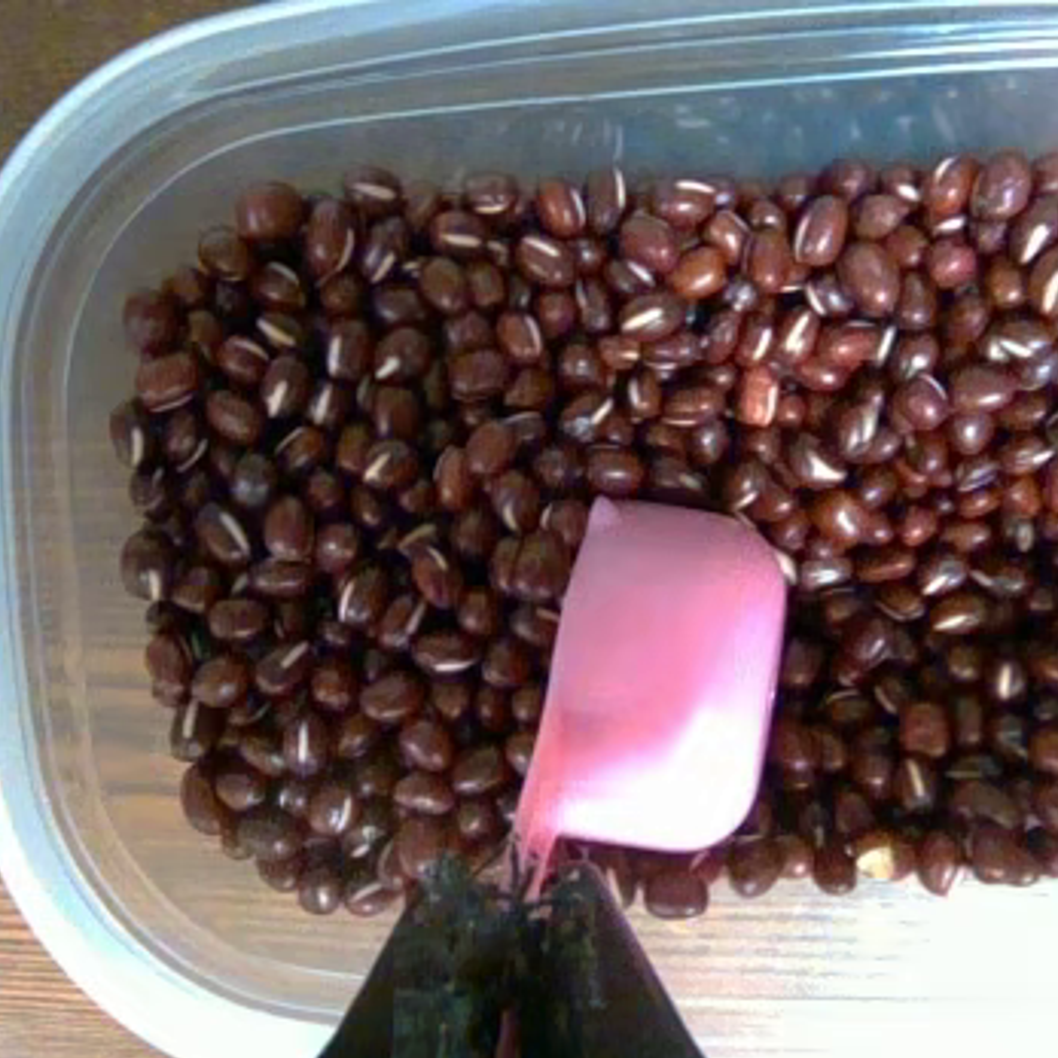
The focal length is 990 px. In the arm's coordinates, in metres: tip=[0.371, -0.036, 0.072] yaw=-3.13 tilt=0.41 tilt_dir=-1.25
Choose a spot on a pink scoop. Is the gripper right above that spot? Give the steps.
Pink scoop: pixel (644, 766)
Where the gripper would land: (592, 728)
Error right in the image ≈ 0.011 m
Error up in the image ≈ 0.012 m, after correcting for the viewing angle (in raw pixels, the point is below the landing spot)
Image right, in the arm's axes = (cos(yaw), sin(yaw)) = (cos(-3.13), sin(-3.13)) = (-1.000, -0.012)
Image up, in the arm's axes = (-sin(yaw), cos(yaw)) = (0.012, -1.000)
Move = error right · image right + error up · image up = 0.011 · (-1.000, -0.012) + 0.012 · (0.012, -1.000) = (-0.011, -0.012) m
Target = tip + move = (0.371, -0.036) + (-0.011, -0.012) = (0.360, -0.048) m
Distance to move = √((-0.011)² + (-0.012)²) = 0.016 m
Lined up (within 0.02 m)? 0.016 < 0.02, so yes
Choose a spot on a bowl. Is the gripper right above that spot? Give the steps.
Bowl: pixel (300, 86)
Where the gripper would land: (592, 728)
Error right in the image ≈ -0.026 m
Error up in the image ≈ 0.083 m
Image right, in the arm's axes = (cos(yaw), sin(yaw)) = (cos(-3.13), sin(-3.13)) = (-1.000, -0.012)
Image up, in the arm's axes = (-sin(yaw), cos(yaw)) = (0.012, -1.000)
Move = error right · image right + error up · image up = -0.026 · (-1.000, -0.012) + 0.083 · (0.012, -1.000) = (0.027, -0.083) m
Target = tip + move = (0.371, -0.036) + (0.027, -0.083) = (0.398, -0.119) m
Distance to move = √(0.027² + (-0.083)²) = 0.087 m
Lined up (within 0.02 m)? 0.087 ≥ 0.02, so no
